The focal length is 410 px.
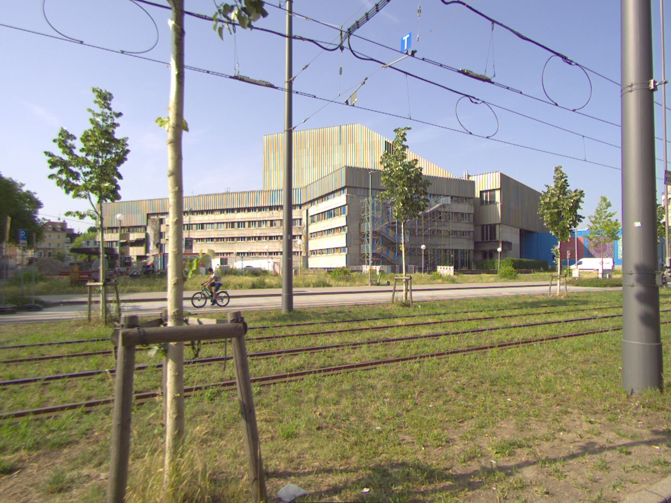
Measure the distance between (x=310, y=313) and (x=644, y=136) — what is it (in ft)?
29.4

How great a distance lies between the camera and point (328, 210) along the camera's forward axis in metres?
69.0

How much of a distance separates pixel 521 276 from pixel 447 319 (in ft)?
113

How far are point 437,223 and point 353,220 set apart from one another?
15.5 metres

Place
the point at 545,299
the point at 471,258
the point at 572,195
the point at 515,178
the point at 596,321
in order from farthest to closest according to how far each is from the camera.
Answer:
the point at 515,178
the point at 471,258
the point at 572,195
the point at 545,299
the point at 596,321

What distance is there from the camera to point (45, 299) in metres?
17.7

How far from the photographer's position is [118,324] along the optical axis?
981 cm

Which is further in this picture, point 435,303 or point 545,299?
point 545,299

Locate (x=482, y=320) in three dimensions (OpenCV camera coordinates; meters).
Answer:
(3.86, 1.75, 10.84)

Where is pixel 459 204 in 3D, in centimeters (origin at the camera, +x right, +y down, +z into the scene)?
(2119, -772, 7031)

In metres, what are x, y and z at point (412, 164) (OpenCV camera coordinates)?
(2.83, -3.06, 15.26)

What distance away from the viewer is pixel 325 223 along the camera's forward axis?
67.5 m

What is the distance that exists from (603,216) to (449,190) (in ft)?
103

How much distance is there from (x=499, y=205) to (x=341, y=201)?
1169 inches

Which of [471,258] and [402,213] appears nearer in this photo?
[402,213]

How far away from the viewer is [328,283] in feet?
94.2

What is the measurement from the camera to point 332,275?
3347cm

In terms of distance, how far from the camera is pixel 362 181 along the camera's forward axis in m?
62.4

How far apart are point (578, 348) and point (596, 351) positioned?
0.27 metres

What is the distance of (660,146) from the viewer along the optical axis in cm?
457

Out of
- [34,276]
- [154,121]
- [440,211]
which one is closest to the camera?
[154,121]

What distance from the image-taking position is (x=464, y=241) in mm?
70567
